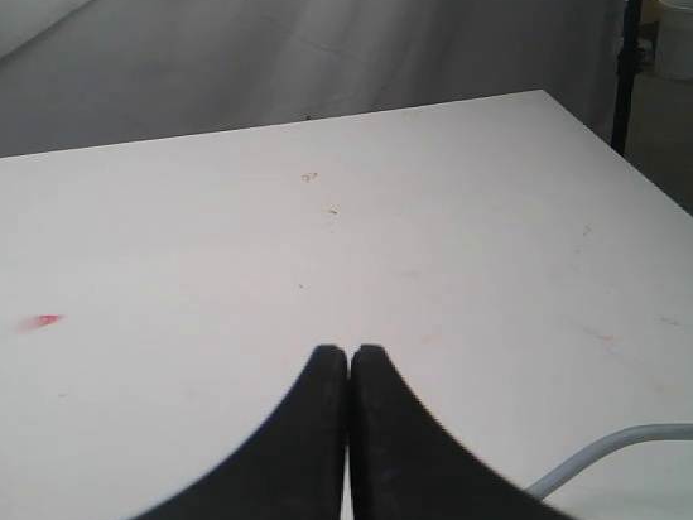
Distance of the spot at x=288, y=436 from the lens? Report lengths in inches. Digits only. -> 3.2
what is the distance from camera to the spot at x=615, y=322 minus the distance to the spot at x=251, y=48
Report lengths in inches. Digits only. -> -20.6
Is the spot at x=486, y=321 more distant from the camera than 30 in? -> nope
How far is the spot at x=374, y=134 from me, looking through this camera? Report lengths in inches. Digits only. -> 25.1
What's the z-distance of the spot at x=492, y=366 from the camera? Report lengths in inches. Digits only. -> 14.2
